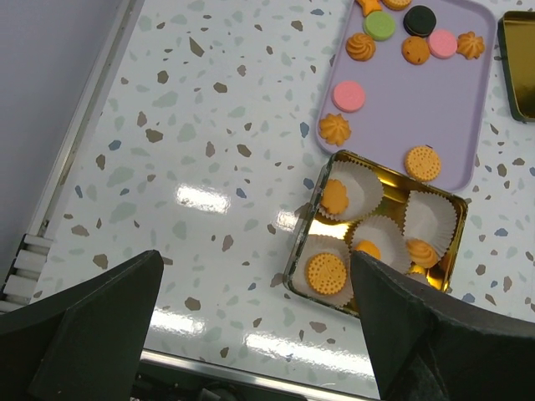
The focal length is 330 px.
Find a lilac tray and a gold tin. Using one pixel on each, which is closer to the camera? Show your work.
Lilac tray: pixel (430, 104), depth ≈ 45.3 cm
Gold tin: pixel (398, 185), depth ≈ 39.5 cm
Depths: 39.5 < 45.3
Closer to the camera: gold tin
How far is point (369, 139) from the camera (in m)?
0.433
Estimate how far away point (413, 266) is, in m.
0.381
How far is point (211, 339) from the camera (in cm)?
36.7
